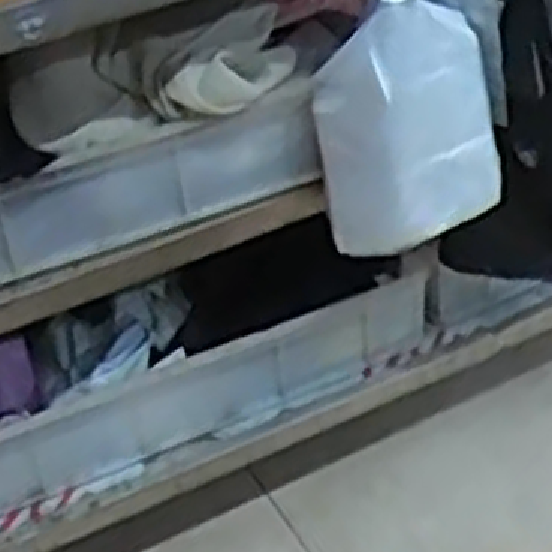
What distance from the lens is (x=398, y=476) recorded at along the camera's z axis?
1.587 metres

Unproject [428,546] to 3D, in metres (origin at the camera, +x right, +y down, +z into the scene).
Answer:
(0.191, 0.337, 1.515)

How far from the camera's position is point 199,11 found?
117.5 centimetres

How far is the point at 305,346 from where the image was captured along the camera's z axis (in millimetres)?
1438

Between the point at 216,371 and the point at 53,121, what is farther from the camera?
the point at 216,371

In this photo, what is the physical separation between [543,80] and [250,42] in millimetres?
320

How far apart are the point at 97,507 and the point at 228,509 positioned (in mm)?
233

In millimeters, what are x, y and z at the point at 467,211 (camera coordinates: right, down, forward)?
(202, -68, 1243)

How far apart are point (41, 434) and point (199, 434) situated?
189mm

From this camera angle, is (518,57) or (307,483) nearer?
(518,57)

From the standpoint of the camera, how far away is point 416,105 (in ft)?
3.772

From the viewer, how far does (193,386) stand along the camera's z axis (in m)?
1.390

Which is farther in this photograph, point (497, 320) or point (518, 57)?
point (497, 320)

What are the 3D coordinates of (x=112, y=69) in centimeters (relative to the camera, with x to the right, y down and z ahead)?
(-16.3, -20.5, 116.3)

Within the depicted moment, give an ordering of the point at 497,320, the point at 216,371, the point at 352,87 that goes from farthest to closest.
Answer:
the point at 497,320, the point at 216,371, the point at 352,87

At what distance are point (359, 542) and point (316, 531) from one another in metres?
0.056

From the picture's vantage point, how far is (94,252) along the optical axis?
46.48 inches

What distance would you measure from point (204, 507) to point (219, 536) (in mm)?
41

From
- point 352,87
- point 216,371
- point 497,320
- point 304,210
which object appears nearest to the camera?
point 352,87

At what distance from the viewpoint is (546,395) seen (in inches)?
65.69

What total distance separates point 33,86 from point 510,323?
0.743 meters

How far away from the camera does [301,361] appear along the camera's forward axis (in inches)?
56.87

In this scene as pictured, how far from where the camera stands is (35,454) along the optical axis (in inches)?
52.33
